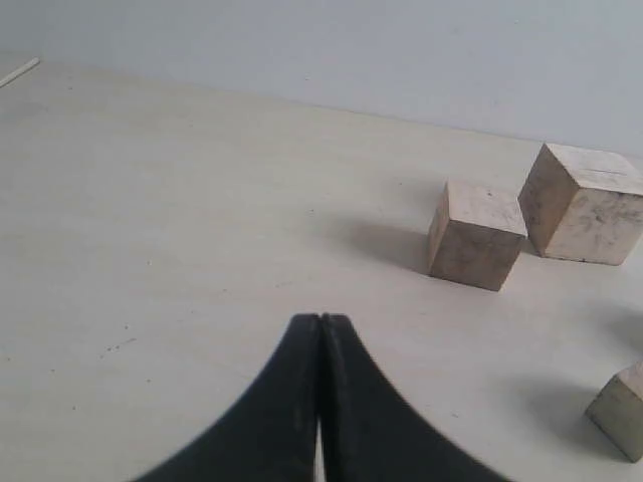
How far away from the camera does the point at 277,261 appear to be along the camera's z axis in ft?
1.311

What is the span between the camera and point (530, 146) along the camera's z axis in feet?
2.174

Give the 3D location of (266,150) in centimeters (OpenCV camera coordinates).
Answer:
(-5.9, -7.7, 55.2)

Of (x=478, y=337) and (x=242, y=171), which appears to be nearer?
(x=478, y=337)

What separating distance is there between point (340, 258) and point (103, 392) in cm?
19.9

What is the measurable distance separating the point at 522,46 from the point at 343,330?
1.997 feet

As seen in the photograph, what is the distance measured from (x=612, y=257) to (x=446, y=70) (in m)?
0.308

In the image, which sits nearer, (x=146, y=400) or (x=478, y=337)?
(x=146, y=400)

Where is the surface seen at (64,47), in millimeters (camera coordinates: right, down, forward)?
(-339, -228, 665)

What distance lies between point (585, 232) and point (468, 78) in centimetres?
28.6

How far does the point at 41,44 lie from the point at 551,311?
2.259ft

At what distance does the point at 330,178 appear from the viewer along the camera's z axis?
1.702ft

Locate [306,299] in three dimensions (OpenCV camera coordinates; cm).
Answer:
(-0.9, 6.0, 36.8)

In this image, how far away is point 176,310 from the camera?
0.344 metres

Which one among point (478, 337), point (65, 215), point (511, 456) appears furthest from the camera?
point (65, 215)

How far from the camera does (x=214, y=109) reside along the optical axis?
2.035ft

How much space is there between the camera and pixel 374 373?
0.292 feet

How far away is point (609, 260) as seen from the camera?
0.451 m

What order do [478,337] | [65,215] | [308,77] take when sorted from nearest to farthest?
[478,337]
[65,215]
[308,77]

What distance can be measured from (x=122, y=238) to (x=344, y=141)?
0.969 feet

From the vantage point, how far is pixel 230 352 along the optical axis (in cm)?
32.0

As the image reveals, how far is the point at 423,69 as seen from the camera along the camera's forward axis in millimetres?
637

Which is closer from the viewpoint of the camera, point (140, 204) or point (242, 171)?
point (140, 204)
